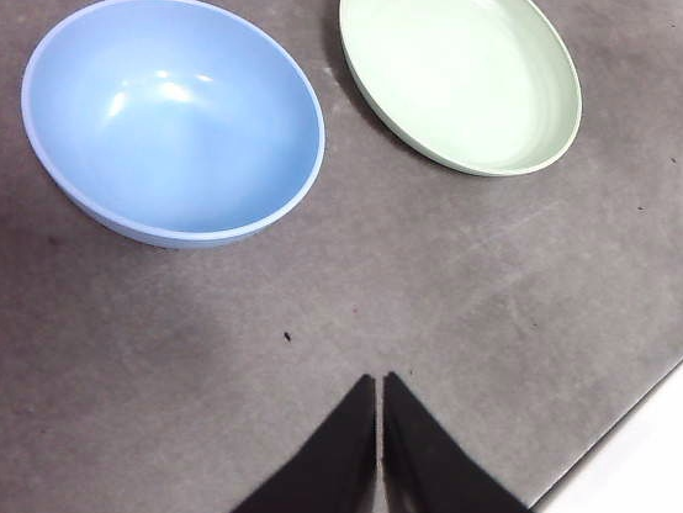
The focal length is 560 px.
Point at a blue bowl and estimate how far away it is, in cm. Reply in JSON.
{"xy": [175, 115], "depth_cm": 31.5}
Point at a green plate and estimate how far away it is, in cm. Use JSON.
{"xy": [460, 62], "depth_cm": 43.6}
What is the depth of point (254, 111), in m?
0.321
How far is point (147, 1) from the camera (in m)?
0.282
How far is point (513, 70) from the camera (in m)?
0.453
